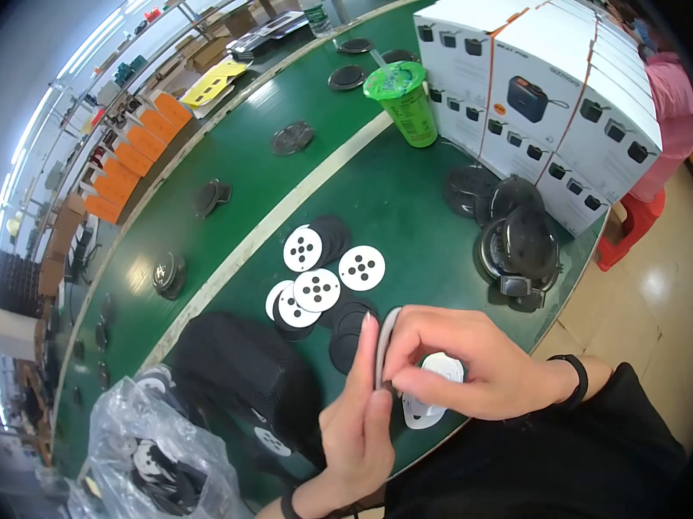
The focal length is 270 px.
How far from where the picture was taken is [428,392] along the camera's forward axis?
126 millimetres

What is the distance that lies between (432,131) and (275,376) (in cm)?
40.5

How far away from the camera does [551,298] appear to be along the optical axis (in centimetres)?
27.5

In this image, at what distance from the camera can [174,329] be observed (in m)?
0.423

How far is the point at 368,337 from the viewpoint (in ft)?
0.497

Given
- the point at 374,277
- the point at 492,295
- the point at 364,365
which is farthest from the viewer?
the point at 374,277

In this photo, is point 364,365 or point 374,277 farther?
point 374,277

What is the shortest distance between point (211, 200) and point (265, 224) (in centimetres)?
15.6

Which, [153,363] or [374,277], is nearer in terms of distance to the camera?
[374,277]

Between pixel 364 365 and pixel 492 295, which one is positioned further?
pixel 492 295

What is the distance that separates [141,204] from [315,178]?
1.845 ft

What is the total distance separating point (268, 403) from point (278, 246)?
238mm

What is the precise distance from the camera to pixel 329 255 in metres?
0.363

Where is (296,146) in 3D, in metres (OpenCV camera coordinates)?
(-0.094, -0.216, 0.468)

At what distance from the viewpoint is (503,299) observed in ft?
0.968

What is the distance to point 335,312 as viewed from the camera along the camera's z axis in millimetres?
347

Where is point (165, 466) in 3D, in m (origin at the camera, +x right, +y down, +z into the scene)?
(-0.317, 0.366, 0.274)

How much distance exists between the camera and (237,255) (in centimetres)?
42.7

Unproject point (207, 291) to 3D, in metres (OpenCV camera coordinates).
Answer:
(-0.248, 0.057, 0.425)

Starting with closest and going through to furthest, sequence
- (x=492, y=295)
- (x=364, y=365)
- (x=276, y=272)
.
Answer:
(x=364, y=365) → (x=492, y=295) → (x=276, y=272)

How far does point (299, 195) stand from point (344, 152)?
0.107 metres

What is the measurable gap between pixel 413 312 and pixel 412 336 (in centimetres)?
1.4

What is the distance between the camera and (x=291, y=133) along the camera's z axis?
19.14 inches
